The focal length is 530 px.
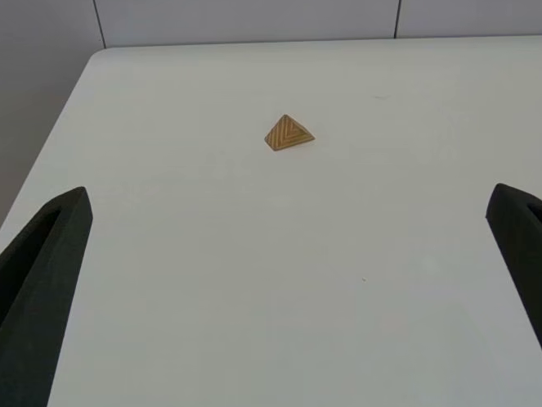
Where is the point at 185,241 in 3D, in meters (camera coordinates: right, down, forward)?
(-0.072, 0.033, 0.444)

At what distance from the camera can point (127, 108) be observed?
1.969ft

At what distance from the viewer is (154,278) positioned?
412 millimetres

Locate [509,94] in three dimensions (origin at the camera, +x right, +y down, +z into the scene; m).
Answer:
(0.278, -0.126, 0.626)

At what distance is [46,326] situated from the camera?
8.8 cm

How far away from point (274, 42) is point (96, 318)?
474 mm

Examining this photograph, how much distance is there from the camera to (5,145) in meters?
0.839

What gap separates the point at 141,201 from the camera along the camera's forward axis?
0.481 meters

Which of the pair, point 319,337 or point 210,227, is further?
point 210,227

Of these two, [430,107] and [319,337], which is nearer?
[319,337]

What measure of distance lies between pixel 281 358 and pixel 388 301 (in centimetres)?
9.5

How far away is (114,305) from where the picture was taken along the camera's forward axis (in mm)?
392

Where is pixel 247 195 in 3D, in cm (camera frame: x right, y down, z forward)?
(-2.2, -0.7, 48.8)

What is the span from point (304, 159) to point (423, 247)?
0.152 meters

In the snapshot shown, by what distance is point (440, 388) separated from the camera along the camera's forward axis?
34.5cm

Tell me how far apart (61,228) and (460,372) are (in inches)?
12.75

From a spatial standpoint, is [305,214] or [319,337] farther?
[305,214]

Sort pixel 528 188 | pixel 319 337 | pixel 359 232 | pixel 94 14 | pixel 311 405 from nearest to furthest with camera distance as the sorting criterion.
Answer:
pixel 311 405 → pixel 319 337 → pixel 359 232 → pixel 528 188 → pixel 94 14

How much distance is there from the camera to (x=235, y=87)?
63.6 cm

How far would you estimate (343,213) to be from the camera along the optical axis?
472mm

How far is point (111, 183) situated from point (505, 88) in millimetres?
466

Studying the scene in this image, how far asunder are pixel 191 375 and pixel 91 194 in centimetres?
21.8

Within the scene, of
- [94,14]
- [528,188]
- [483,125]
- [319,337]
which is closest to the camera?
[319,337]
